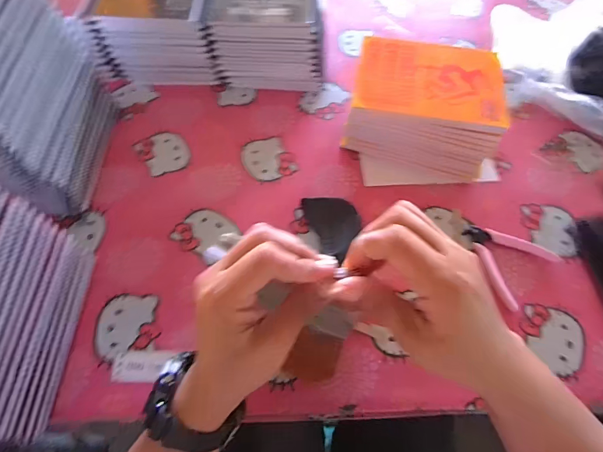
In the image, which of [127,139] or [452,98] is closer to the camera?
[452,98]

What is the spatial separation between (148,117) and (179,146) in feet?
0.25

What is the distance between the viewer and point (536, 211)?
1.726ft

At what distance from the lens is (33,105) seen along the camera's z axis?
1.343 feet

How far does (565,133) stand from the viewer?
582 millimetres

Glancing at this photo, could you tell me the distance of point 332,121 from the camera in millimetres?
595

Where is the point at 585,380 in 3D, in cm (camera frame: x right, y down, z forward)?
(32.2, 17.6, 42.4)

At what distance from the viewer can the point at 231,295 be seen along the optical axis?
200mm

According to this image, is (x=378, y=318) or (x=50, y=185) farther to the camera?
(x=50, y=185)

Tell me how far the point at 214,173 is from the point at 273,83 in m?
0.19

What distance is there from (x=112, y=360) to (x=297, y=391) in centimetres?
20.9

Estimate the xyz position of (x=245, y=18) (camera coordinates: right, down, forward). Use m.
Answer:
(-0.081, -0.299, 0.537)

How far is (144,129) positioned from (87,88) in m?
0.09

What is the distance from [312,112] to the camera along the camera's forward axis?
606 mm

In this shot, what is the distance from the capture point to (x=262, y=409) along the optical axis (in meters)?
0.41

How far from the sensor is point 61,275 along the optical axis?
1.325 ft

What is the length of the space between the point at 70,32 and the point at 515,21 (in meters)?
0.73

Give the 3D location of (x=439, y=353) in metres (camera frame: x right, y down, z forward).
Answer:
(0.075, 0.070, 0.203)

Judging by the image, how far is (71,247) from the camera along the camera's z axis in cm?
42.0

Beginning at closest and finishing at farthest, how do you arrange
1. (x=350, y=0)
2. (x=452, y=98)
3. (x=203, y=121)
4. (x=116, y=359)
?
(x=116, y=359) < (x=452, y=98) < (x=203, y=121) < (x=350, y=0)

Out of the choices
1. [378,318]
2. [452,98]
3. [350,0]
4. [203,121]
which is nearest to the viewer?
[378,318]

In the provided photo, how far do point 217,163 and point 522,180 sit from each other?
44.5cm
